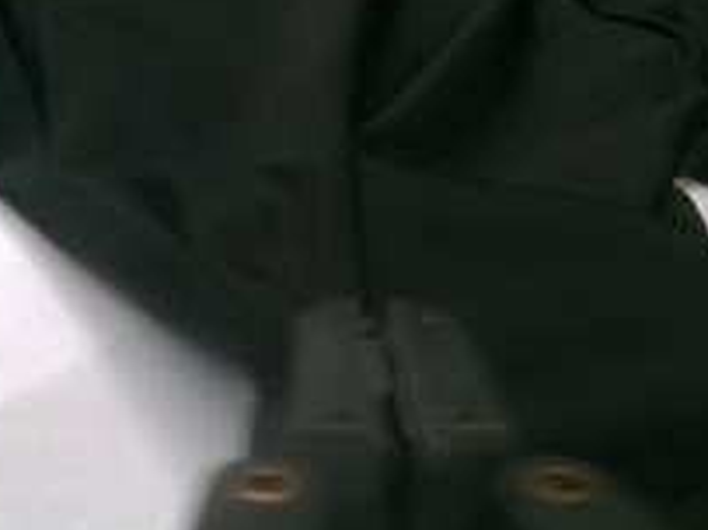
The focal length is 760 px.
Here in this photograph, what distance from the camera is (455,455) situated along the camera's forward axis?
0.074 m

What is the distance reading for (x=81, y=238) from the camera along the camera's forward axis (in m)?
0.152

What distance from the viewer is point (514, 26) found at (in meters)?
0.222

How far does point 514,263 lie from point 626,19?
11.8cm

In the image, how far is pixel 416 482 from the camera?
0.249ft

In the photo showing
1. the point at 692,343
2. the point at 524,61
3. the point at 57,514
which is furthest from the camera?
the point at 524,61

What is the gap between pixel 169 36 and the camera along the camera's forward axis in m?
0.193

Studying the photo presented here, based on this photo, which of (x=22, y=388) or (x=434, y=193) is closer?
(x=22, y=388)

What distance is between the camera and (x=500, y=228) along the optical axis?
0.168 meters

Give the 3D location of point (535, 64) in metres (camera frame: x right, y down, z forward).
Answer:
(0.050, -0.055, 0.218)

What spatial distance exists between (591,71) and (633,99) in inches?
0.57

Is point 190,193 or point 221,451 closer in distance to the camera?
point 221,451

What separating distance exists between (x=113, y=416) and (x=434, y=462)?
82 mm

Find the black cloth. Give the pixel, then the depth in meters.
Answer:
[535,106], 0.208 meters

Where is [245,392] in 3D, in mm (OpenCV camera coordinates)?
(-21, 24, 140)

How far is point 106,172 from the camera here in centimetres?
16.1

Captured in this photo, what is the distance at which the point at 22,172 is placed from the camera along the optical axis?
0.520 ft
